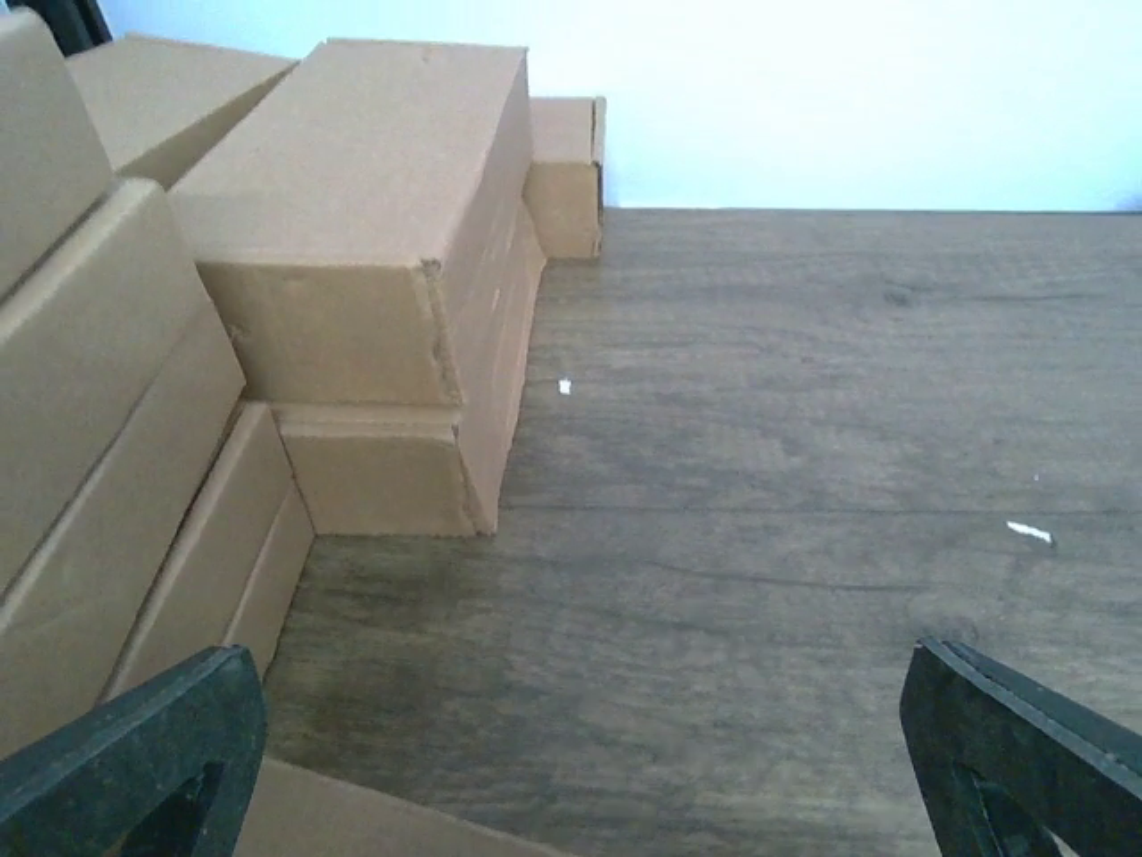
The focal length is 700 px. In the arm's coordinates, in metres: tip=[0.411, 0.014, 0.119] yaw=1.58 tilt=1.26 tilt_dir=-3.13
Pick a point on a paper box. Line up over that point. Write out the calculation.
Paper box: pixel (564, 179)
Going straight down, the gripper lands: below the picture
Error right in the picture ≈ -0.007 m
Error up in the picture ≈ 0.292 m
Picture right, in the arm's axes = (cos(yaw), sin(yaw)) = (cos(1.58), sin(1.58)) = (-0.009, 1.000)
Picture up, in the arm's axes = (-sin(yaw), cos(yaw)) = (-1.000, -0.009)
Move = error right · picture right + error up · picture up = -0.007 · (-0.009, 1.000) + 0.292 · (-1.000, -0.009) = (-0.292, -0.010) m
New position = tip + move = (0.411, 0.014) + (-0.292, -0.010) = (0.119, 0.004) m
Distance to move = √((-0.292)² + (-0.010)²) = 0.292 m
Lined up already (within 0.02 m)? 0.292 ≥ 0.02, so no
